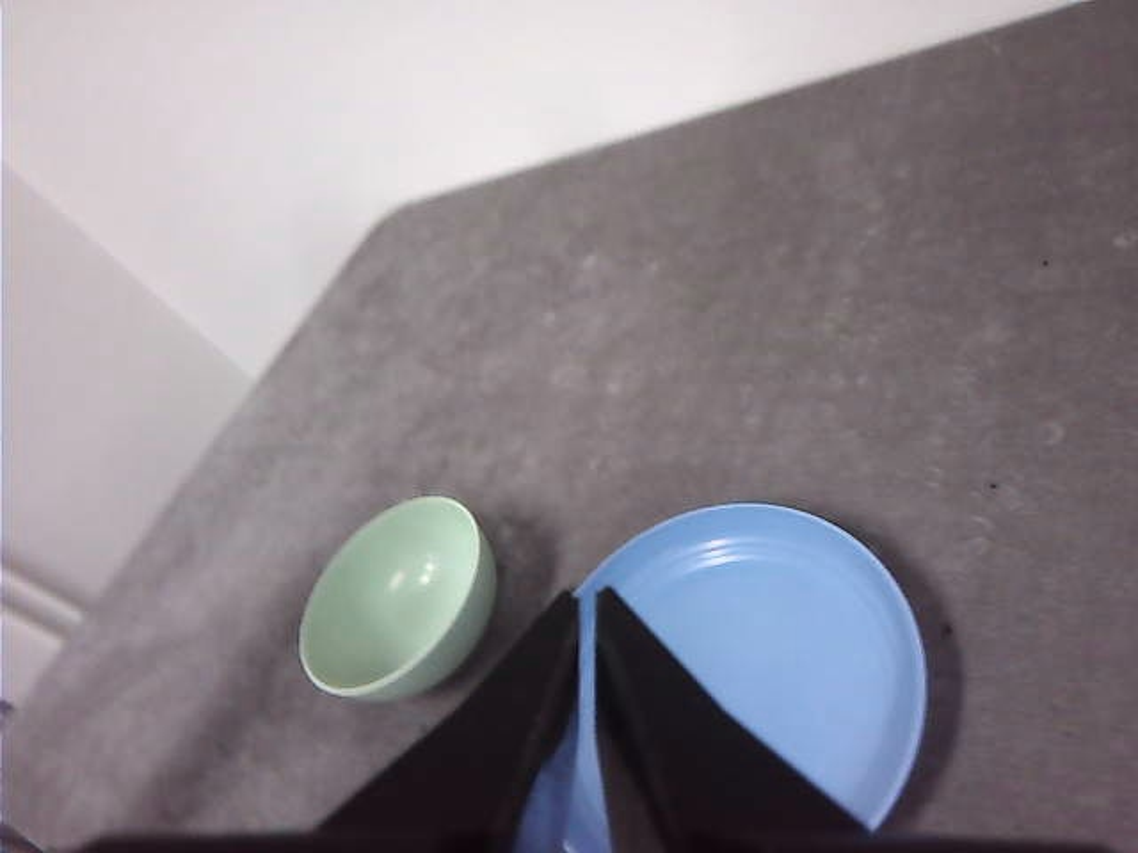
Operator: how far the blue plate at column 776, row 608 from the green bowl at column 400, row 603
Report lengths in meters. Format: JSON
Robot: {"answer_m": 0.260}
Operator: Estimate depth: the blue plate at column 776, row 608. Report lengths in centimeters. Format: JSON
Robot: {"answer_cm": 41.8}
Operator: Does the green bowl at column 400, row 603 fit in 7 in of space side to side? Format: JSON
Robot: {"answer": true}
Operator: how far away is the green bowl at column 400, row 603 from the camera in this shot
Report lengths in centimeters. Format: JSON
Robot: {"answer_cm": 54.7}
